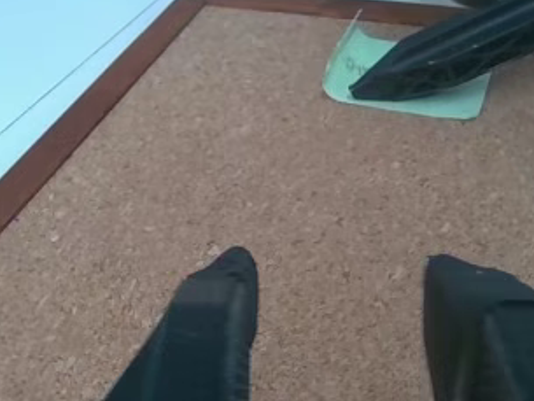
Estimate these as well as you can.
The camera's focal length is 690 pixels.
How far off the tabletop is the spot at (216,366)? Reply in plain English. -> Its height is 0.118 m.
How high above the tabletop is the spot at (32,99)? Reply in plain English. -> Its height is 0.000 m.
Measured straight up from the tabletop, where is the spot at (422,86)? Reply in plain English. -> It's 0.021 m up.
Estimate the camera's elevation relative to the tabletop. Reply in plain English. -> It's 0.175 m up.
